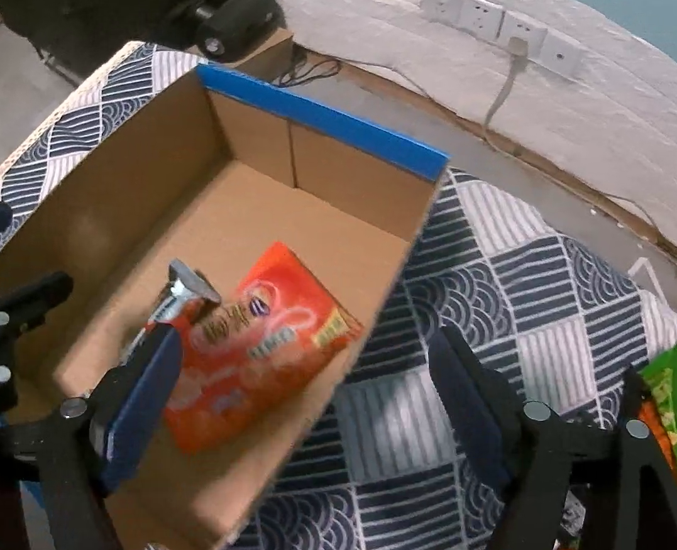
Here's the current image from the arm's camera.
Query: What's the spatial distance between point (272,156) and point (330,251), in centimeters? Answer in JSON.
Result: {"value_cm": 9.8}
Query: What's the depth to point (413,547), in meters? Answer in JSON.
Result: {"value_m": 0.218}
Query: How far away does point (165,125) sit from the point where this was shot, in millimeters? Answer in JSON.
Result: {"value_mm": 279}
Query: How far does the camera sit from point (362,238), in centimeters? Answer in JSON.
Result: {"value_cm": 32.6}
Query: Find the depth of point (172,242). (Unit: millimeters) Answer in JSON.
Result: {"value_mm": 322}
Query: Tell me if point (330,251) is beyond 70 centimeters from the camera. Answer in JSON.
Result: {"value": false}
